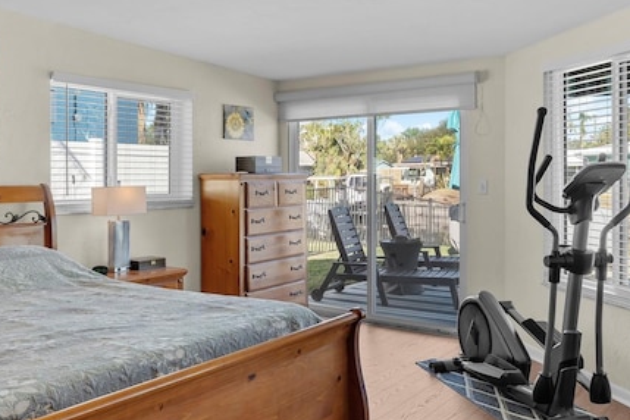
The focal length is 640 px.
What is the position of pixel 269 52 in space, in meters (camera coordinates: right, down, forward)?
(-0.35, -1.20, 4.85)

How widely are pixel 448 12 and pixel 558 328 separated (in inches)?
84.8

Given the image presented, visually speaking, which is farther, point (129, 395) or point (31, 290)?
point (31, 290)

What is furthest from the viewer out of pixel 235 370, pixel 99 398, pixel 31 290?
pixel 31 290

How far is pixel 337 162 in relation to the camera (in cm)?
588

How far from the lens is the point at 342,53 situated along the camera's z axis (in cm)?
489

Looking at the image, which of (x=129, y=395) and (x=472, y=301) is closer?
(x=129, y=395)

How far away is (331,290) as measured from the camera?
5973 millimetres

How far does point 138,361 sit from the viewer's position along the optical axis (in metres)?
1.89

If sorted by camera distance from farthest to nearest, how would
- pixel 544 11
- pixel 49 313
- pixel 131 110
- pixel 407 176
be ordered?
pixel 407 176 → pixel 131 110 → pixel 544 11 → pixel 49 313

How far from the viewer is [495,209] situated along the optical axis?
5.06 meters

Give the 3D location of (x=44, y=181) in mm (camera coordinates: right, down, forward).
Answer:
(-1727, -183, 3979)

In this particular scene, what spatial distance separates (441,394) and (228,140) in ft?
9.23

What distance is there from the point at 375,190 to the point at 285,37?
1777 millimetres

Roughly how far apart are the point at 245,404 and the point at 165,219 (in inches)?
119

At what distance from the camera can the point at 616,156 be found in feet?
13.0

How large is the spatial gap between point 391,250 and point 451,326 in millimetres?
815

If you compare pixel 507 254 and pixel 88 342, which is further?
pixel 507 254

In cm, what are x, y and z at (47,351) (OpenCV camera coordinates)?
(-82, 44, 192)

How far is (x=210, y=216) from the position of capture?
201 inches

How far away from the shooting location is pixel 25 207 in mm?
3842

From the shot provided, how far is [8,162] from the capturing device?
148 inches

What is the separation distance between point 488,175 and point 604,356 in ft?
5.43
